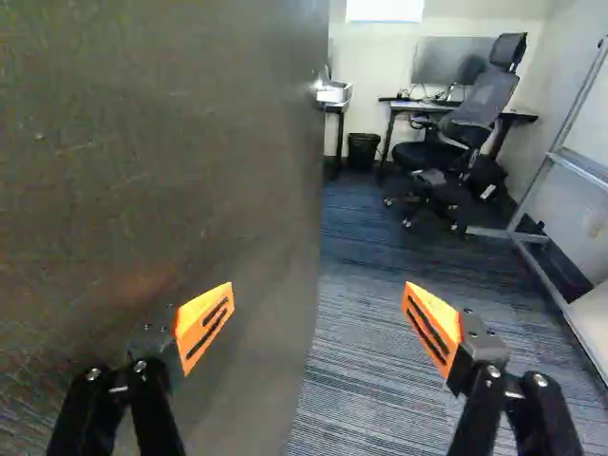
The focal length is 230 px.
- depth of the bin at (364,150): 2.65 m
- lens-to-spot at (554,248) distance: 1.52 m
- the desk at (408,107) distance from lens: 2.10 m
